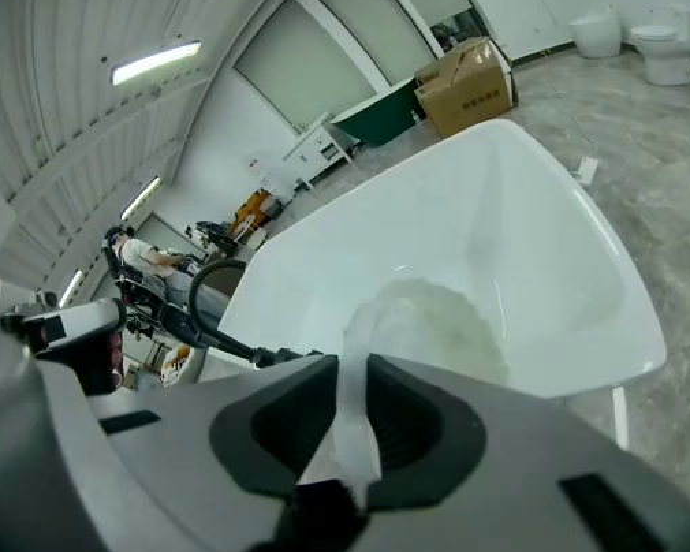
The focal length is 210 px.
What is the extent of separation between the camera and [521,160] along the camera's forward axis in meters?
0.390

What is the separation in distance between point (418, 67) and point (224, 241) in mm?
5489

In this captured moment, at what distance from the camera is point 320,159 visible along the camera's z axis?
3.075 metres

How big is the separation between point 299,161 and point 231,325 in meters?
3.045

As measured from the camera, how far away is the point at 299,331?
4.213ft

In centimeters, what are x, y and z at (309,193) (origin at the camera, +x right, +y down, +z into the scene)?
(-66.2, -151.1, 358.8)

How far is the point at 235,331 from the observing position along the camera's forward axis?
1.100 meters

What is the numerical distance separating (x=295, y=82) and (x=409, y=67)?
5.983 feet

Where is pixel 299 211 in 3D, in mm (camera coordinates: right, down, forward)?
(-769, -1088, 3346)

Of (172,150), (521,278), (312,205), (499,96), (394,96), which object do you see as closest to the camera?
(521,278)

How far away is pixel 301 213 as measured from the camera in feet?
10.505

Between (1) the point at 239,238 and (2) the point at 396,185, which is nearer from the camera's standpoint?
(2) the point at 396,185

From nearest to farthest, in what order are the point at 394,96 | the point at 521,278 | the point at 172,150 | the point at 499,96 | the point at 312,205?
the point at 521,278 → the point at 499,96 → the point at 394,96 → the point at 312,205 → the point at 172,150

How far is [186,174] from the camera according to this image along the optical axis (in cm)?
435.9

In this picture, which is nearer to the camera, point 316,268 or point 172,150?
point 316,268

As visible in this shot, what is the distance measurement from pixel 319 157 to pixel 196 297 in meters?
3.280

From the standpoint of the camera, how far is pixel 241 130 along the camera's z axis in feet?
10.733

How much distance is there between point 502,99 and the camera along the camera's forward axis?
108.6 cm

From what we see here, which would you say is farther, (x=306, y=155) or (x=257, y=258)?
(x=306, y=155)

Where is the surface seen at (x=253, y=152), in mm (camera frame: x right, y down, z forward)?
(-1923, -2518, 3650)

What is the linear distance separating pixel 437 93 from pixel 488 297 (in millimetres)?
1714

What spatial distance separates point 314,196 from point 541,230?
3.243m

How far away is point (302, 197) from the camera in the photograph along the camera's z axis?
3.751 metres
